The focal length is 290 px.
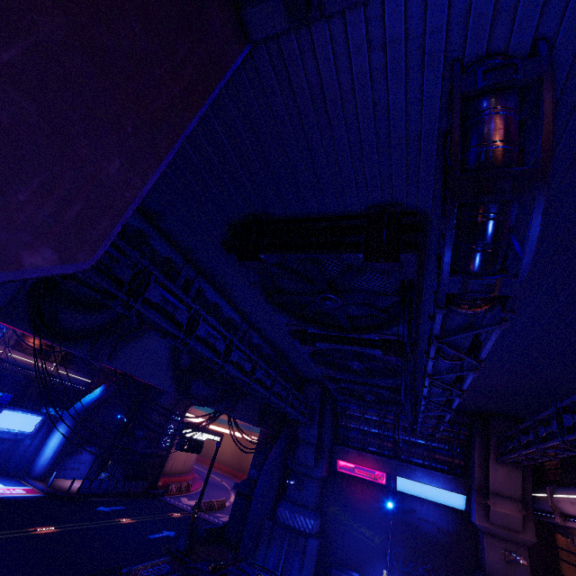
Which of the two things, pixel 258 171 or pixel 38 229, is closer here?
pixel 38 229

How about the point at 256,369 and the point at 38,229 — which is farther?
the point at 256,369

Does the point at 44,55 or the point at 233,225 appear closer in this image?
the point at 44,55

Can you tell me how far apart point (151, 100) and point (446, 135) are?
4718mm

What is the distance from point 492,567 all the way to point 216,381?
1937 centimetres

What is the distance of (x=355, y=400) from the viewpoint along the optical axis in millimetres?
20641

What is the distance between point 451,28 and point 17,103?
16.7 ft

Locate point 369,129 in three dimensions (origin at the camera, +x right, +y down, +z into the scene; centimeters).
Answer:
(152, -296, 536)

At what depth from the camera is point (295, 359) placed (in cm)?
1953

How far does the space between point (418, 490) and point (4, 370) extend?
39.3m

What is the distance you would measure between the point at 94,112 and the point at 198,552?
26498 millimetres

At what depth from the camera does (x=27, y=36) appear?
6.34ft

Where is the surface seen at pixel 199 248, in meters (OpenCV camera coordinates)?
(-3.23, -1.43, 10.51)

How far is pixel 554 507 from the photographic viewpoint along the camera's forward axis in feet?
51.6

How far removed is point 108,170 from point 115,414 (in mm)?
36409

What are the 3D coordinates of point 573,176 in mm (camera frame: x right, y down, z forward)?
(5128, -1995, 5168)

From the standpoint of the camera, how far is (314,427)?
22.6 meters

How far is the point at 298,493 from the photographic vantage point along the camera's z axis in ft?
71.5

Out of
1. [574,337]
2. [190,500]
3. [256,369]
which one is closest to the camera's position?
[574,337]

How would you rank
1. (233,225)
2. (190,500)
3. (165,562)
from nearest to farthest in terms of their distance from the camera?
1. (233,225)
2. (165,562)
3. (190,500)

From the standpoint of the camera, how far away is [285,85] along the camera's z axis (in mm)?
5086

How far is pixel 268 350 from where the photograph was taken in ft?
60.0

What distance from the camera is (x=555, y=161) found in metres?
5.03
